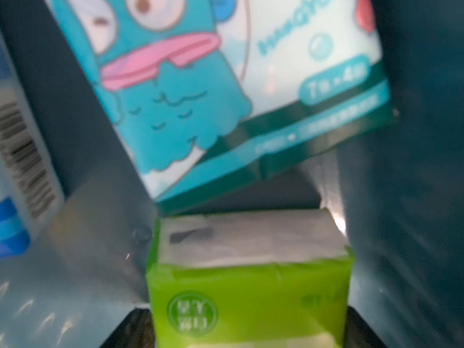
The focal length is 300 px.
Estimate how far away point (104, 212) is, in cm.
9.2
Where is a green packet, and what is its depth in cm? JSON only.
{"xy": [248, 274], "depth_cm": 7.1}
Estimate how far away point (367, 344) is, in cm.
7.3
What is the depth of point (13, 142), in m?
0.07
